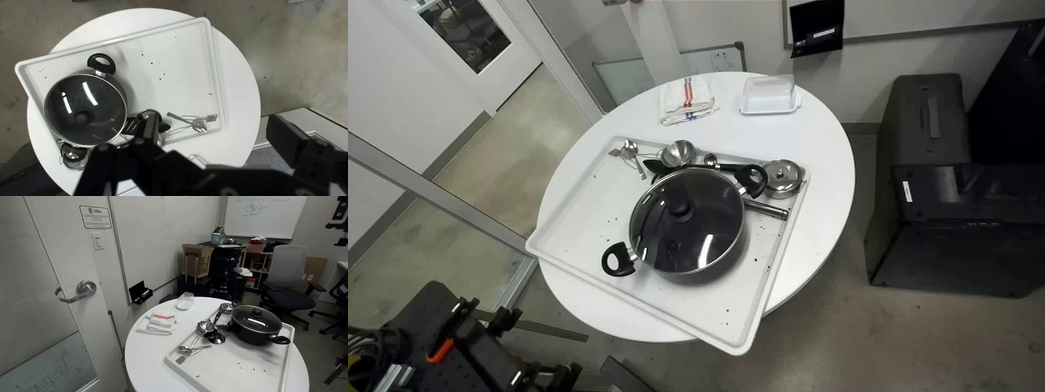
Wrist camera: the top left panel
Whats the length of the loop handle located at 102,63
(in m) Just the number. 0.082
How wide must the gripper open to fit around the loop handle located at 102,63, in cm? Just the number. 5.4
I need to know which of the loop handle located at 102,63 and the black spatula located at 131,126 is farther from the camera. black spatula
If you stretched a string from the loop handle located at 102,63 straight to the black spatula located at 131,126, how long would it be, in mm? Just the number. 251
